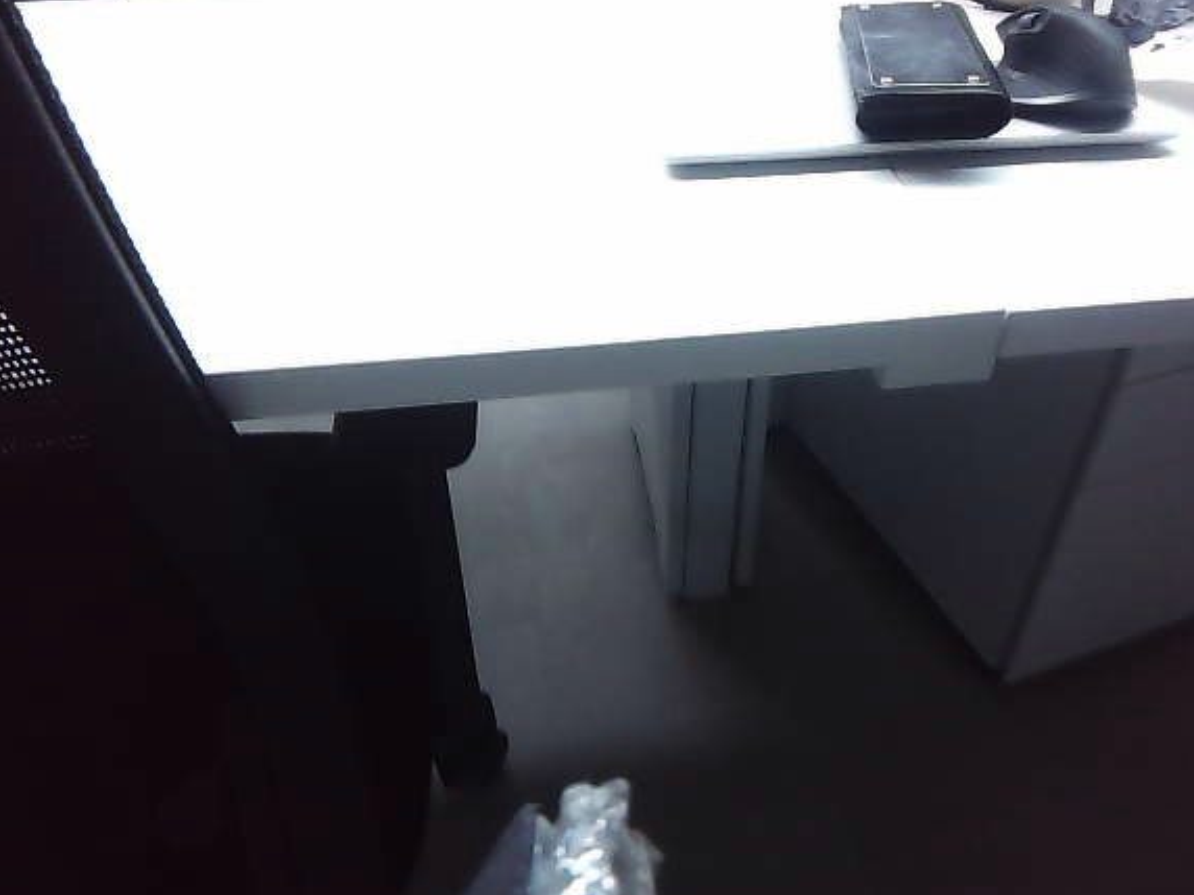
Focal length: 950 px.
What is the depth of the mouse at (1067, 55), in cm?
57.8
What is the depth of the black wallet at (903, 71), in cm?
54.6
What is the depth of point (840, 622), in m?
1.39
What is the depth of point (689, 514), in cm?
133.5
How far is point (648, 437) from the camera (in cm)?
152.7
